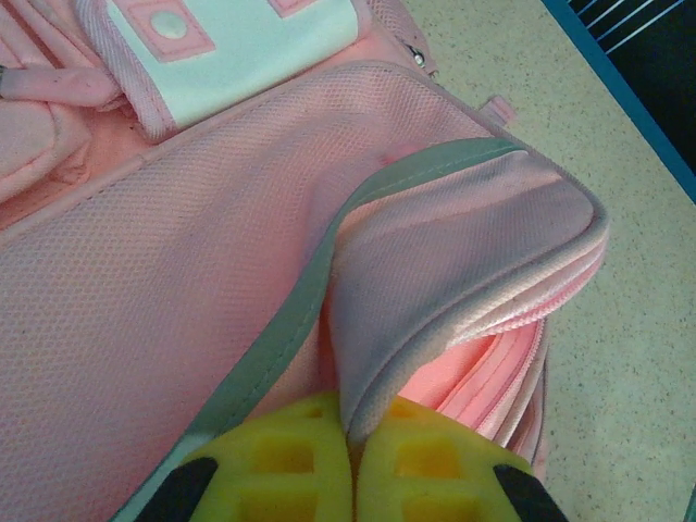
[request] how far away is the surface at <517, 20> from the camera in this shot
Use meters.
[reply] 0.421
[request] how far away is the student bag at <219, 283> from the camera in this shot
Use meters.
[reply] 0.132
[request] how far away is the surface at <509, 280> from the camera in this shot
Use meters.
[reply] 0.089
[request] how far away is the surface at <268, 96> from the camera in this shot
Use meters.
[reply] 0.173
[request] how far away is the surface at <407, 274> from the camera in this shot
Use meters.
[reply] 0.093
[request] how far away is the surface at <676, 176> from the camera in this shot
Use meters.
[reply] 0.483
